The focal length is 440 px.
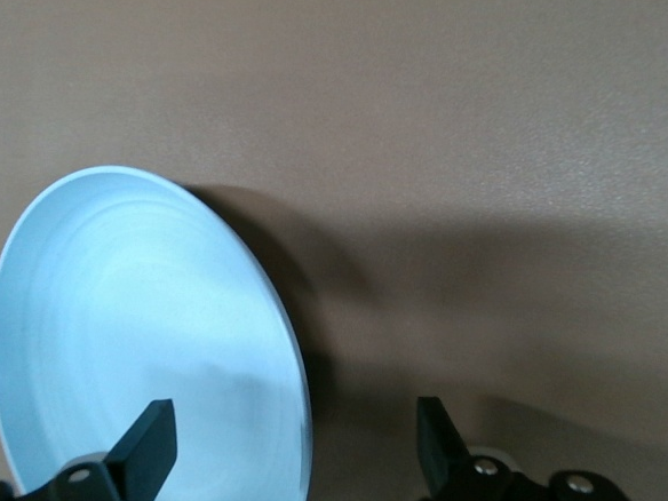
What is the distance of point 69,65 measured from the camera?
0.237 meters

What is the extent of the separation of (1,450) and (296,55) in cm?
30.8

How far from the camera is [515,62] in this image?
15.1 cm

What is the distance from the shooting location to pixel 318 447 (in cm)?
19.1

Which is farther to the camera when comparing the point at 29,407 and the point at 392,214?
the point at 29,407

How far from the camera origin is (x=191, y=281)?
0.210m

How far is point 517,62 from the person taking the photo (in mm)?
151

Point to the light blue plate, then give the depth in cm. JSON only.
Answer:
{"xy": [128, 338], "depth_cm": 22.9}

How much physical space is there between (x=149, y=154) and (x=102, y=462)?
151mm

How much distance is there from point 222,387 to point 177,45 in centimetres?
16.3

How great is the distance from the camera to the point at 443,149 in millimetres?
162

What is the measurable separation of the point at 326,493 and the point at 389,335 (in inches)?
3.05

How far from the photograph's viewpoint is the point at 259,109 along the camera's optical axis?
19.2 cm

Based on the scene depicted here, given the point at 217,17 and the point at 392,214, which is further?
the point at 217,17

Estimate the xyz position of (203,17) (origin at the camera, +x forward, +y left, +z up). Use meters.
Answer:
(0.200, 0.060, 0.107)

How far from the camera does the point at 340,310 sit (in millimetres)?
182

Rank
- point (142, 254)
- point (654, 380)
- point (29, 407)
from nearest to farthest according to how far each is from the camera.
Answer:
point (654, 380) < point (142, 254) < point (29, 407)

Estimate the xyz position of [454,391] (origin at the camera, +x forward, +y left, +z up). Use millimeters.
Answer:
(166, -45, -53)
